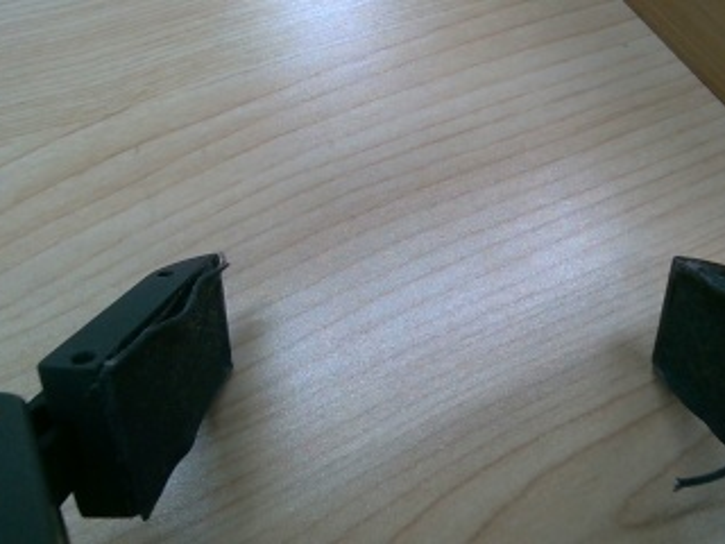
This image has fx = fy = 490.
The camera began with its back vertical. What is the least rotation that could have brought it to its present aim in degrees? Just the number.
65
